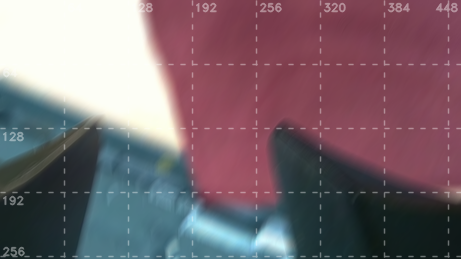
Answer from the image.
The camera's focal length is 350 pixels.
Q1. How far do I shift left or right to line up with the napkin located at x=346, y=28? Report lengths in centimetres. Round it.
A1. For the napkin located at x=346, y=28: 9 cm to the right.

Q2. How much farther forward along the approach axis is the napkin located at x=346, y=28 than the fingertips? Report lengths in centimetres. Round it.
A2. Something like 7 cm.

